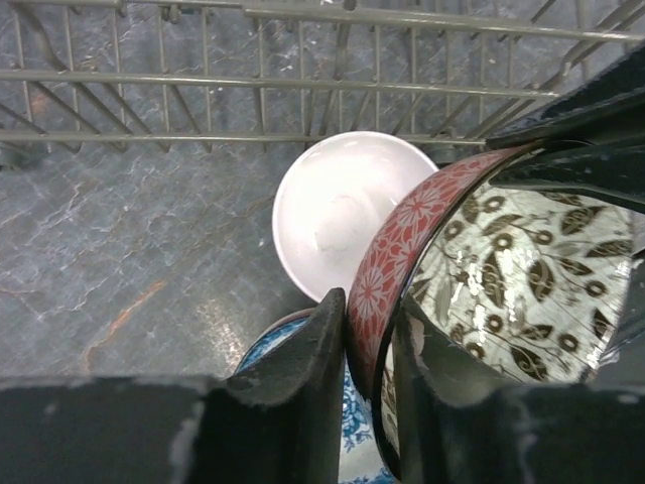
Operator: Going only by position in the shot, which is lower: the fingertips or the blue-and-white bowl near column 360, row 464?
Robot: the blue-and-white bowl near column 360, row 464
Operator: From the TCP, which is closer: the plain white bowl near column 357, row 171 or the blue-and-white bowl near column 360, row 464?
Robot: plain white bowl
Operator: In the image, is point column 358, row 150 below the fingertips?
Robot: no
